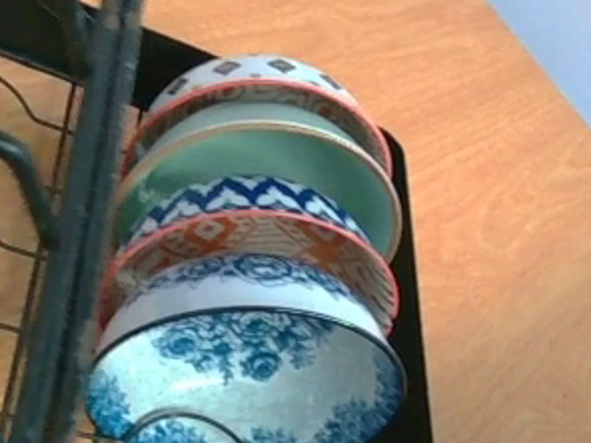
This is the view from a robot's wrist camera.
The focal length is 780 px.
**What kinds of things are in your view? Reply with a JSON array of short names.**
["bowls", "dark rack", "wood-look surface"]

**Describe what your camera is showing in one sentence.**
A row of patterned and coloured bowls stands on edge in a dark rack on a wood-look surface.

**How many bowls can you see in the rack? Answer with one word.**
Four

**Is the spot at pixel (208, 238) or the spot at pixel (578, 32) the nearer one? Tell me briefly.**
The closer one is the spot at pixel (208, 238).

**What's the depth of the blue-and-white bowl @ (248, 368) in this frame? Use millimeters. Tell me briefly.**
Roughly 340 millimeters.

